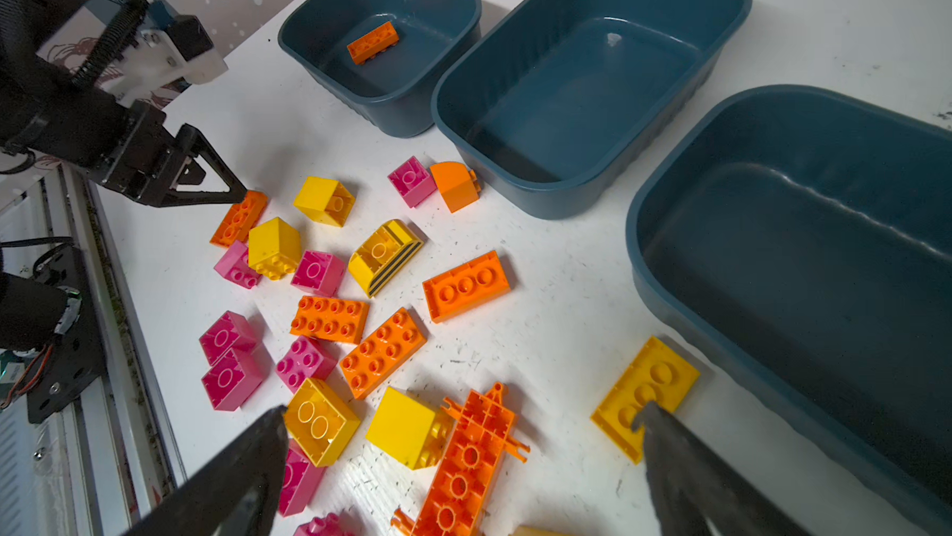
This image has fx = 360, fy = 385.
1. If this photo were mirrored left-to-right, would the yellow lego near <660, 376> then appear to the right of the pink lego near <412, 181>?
no
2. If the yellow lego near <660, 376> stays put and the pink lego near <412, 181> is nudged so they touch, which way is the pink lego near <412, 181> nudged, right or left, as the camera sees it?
right
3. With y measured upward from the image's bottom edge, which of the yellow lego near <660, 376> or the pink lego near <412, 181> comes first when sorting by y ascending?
the yellow lego
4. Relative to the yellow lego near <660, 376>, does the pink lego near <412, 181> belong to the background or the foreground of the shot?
the background
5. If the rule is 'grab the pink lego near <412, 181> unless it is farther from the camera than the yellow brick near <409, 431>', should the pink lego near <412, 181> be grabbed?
no
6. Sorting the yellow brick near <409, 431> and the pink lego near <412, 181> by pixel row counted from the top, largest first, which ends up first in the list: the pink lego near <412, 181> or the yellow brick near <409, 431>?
the yellow brick
